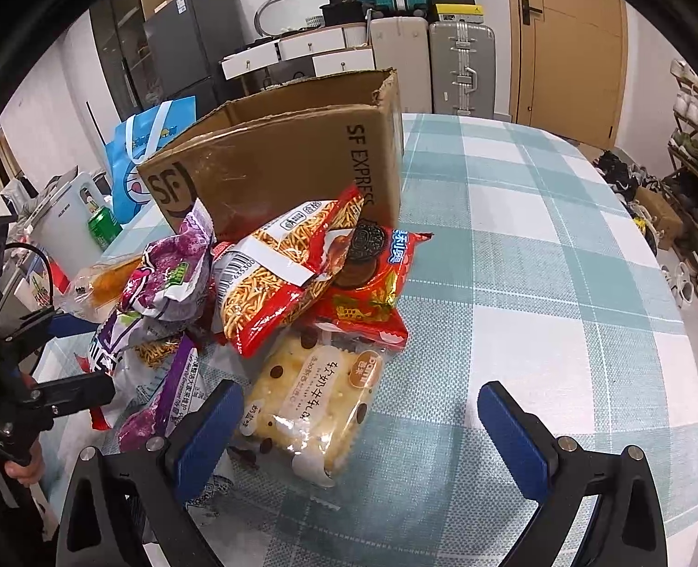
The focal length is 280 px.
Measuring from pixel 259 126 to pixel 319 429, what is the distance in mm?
167

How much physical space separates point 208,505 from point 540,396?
18.7 centimetres

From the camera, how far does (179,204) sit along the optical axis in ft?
0.679

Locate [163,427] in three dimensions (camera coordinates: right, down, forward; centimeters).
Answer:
(-7.6, 5.6, 8.5)

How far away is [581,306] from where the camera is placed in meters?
0.147

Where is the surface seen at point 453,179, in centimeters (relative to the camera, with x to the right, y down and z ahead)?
(10.9, -11.1, 27.0)

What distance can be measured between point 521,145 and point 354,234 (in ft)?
1.137

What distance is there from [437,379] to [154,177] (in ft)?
0.855

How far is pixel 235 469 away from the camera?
120 millimetres

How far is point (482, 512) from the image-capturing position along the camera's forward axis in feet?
0.287

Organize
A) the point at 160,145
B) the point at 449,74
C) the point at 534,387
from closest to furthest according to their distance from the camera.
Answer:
the point at 534,387
the point at 160,145
the point at 449,74

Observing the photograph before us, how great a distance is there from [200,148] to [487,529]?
0.277m

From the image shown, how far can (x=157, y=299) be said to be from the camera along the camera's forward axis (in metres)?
0.116

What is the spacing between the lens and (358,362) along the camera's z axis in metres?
0.134

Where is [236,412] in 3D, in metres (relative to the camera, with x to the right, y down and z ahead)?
(-0.046, 0.051, 0.099)

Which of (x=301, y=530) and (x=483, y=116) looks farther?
(x=483, y=116)

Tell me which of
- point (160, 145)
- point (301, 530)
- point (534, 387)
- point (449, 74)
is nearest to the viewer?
point (301, 530)

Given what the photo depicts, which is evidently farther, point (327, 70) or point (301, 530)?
point (327, 70)

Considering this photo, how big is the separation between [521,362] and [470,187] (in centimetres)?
19.0

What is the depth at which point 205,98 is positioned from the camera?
1.602m

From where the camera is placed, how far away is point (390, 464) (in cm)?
11.4

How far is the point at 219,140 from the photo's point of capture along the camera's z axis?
155mm

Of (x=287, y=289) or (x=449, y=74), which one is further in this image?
(x=449, y=74)
